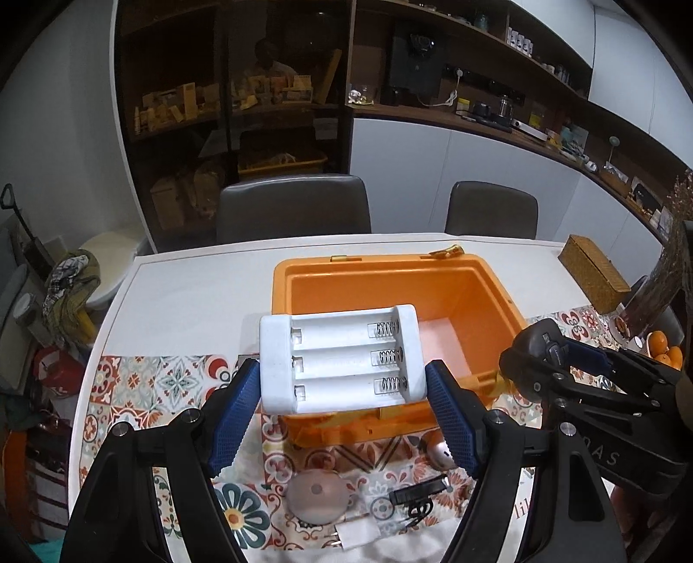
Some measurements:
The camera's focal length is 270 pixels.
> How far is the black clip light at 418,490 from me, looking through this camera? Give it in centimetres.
24.1 cm
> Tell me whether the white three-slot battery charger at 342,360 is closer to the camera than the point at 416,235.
yes
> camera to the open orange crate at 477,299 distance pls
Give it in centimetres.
35.4 cm
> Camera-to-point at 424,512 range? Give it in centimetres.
23.7 cm
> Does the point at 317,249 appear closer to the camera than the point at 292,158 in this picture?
yes
